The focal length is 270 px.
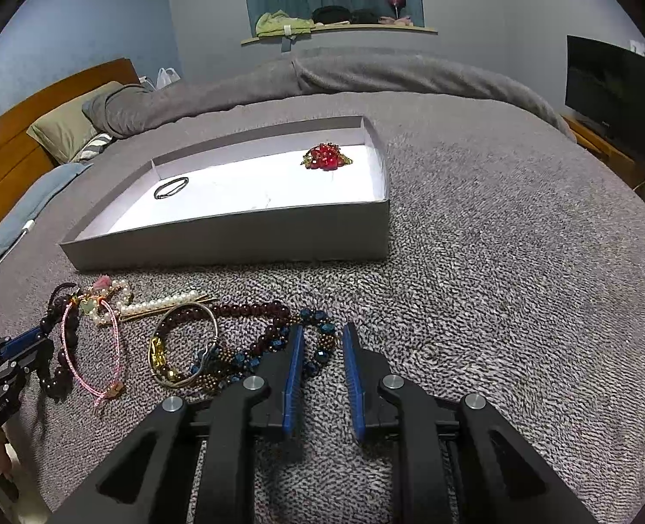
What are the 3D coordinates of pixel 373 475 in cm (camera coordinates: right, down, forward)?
(2.0, 8.3, 7.7)

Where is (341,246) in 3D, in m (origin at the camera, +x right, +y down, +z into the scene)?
(0.010, -0.008, 0.139)

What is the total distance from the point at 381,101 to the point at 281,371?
0.56 metres

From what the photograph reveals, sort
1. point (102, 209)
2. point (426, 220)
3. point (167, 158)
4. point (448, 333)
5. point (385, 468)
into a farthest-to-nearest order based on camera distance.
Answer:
point (167, 158) → point (102, 209) → point (426, 220) → point (448, 333) → point (385, 468)

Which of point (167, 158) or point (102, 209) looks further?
point (167, 158)

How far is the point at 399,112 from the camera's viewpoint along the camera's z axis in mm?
399

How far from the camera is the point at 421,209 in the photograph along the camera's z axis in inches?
6.76

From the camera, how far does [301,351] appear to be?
98 millimetres

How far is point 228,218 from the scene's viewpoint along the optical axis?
13.0 centimetres

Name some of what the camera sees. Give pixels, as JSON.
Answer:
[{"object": "blue bead bracelet", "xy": [323, 328]}]

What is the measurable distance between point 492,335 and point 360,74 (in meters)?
0.71

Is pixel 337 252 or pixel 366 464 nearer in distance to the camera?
pixel 366 464

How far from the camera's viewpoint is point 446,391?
0.304 ft

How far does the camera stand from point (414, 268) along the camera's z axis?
13.6 centimetres

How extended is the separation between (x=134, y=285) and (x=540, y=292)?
0.26 metres

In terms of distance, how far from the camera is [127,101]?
83.3 cm

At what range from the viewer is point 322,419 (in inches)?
3.75

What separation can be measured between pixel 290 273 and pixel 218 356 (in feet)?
0.19
